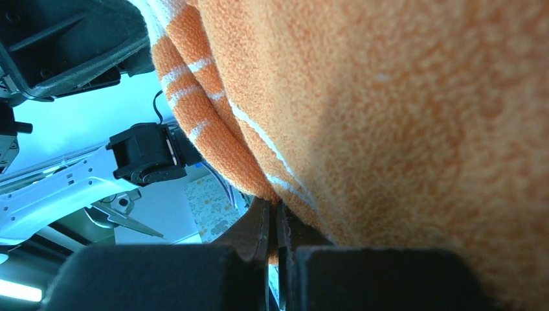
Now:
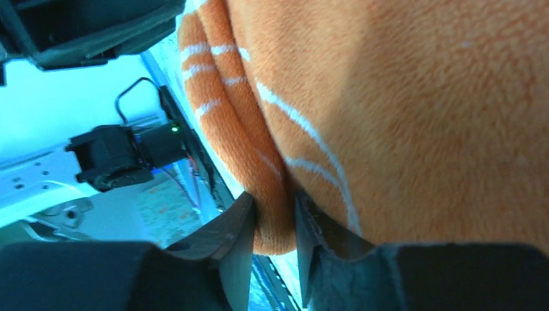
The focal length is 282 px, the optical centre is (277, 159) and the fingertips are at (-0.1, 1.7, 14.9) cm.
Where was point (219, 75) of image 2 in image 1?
[203, 92]
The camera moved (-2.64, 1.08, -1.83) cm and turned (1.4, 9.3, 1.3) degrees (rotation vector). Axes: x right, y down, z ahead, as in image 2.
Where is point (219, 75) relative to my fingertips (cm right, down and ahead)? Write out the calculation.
In image 1: (203, 92)
Lens distortion: small
Corrected for the turn = (203, 92) rotated by (-1.4, -9.3, -1.3) degrees = (150, 98)
Disparity in x = 150 - 219 = -69 px
Pixels from centre = 150 - 277 = -127 px
Depth = (focal length · move right - pixels from centre · move ahead) / disparity = (282 · (-2.64) - (-127) · (-1.83)) / (-69) = (-744.48 - 232.41) / (-69) = -976.89 / (-69) = 14.2 cm
Right of the camera = (x - centre x) · depth / focal length = (219 - 277) · 14.2 / 282 = -2.9 cm
Down from the camera = (y - centre y) · depth / focal length = (75 - 159) · 14.2 / 282 = -4.2 cm
Offset = (right, down, depth) - fingertips = (-2.9, -4.2, 14.2) - (-0.1, 1.7, 14.9) = (-2.8, -5.9, -0.7) cm
Is that point where the fingertips would close? no
